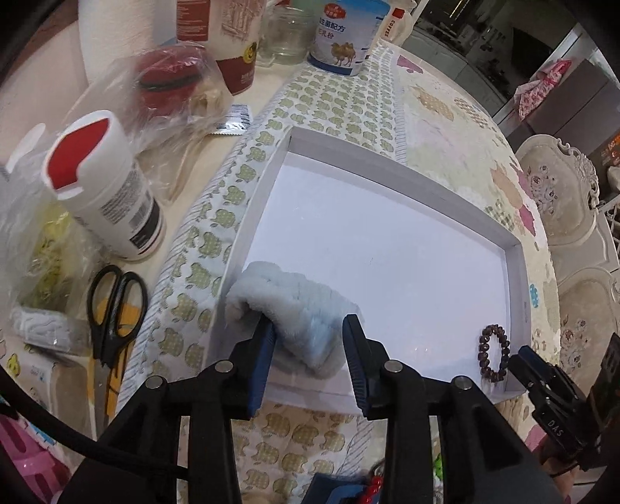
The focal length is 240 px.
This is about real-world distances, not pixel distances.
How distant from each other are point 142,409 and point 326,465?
151mm

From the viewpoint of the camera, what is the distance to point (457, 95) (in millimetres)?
473

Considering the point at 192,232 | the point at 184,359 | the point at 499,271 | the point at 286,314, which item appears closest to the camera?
the point at 286,314

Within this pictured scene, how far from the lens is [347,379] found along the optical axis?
6.24 inches

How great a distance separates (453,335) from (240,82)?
0.375 metres

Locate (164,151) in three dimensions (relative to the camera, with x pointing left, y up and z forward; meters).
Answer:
(0.130, 0.097, 0.167)

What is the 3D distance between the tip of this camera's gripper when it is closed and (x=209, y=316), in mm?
72

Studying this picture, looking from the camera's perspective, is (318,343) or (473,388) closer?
(473,388)

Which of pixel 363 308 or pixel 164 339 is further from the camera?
pixel 363 308

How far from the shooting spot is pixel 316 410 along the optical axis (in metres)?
0.148

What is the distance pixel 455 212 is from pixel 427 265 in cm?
8.7

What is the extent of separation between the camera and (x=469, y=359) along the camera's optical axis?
0.622ft

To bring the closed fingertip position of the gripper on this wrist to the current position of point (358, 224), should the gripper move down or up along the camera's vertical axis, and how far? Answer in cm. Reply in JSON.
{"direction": "up", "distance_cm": 6.7}

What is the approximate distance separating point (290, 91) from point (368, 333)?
0.995 feet

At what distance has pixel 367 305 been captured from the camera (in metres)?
0.182

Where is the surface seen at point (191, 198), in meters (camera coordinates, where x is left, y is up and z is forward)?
(0.102, 0.053, 0.182)

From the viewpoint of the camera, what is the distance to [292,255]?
0.181m

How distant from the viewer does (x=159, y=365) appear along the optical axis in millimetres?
127

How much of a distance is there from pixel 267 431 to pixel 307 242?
148 mm

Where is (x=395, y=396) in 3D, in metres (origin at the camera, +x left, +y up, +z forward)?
(-0.028, -0.044, 0.064)

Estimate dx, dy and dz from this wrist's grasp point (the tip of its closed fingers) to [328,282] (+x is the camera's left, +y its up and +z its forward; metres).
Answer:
(-0.014, 0.018, 0.050)

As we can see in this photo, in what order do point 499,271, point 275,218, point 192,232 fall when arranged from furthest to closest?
point 499,271 > point 275,218 > point 192,232

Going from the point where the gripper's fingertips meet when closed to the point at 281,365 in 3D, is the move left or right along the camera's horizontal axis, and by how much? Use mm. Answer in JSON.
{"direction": "left", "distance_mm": 19}

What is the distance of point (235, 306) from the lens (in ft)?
0.392

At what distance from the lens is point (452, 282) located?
8.37 inches

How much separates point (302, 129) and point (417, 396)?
0.213m

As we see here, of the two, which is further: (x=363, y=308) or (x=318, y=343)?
(x=363, y=308)
